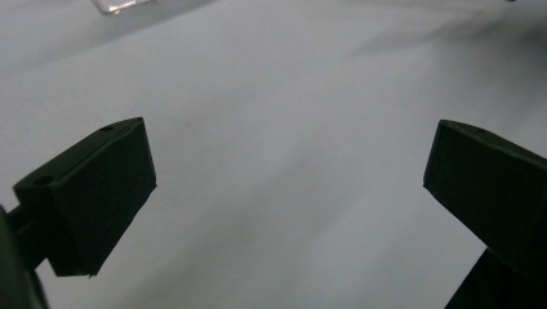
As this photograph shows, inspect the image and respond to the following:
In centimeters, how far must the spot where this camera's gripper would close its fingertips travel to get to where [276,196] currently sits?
6.1

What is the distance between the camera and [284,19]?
0.242 metres

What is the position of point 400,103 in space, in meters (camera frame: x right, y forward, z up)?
(0.096, 0.210, 0.039)

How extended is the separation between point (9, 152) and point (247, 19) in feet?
0.612

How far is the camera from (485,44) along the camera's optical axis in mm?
261

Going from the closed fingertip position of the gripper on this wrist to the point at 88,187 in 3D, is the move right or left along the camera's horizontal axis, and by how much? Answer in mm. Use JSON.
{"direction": "left", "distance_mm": 47}

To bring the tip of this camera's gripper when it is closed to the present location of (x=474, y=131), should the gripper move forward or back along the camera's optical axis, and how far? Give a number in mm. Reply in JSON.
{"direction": "back", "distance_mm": 32}

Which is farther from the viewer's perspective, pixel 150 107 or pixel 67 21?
pixel 67 21

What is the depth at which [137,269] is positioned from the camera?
5.26 inches

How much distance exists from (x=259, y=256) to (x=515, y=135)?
0.211 m

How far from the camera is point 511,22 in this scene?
0.286 meters

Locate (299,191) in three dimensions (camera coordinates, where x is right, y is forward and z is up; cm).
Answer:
(1.5, 16.5, -2.1)

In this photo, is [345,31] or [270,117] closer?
[270,117]

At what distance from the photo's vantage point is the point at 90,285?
12.8 centimetres

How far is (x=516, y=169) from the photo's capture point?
0.062 m

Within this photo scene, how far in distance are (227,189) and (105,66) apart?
0.126 meters

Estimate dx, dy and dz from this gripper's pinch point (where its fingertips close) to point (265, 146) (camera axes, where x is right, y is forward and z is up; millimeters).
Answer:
(-10, 70, 1)

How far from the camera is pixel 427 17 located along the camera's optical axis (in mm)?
271

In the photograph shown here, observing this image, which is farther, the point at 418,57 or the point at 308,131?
the point at 418,57

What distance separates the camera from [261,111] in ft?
0.626

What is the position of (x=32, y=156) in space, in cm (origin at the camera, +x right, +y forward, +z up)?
(-13.4, 15.5, -0.1)

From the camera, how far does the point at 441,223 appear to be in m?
0.167

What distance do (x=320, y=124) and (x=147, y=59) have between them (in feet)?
0.432

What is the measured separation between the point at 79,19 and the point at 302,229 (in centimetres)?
22.5

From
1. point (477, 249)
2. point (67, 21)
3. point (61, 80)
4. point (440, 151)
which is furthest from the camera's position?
point (67, 21)

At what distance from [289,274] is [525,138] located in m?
0.207

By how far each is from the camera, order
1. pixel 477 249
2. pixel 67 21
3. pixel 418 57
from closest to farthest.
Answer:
pixel 477 249
pixel 67 21
pixel 418 57
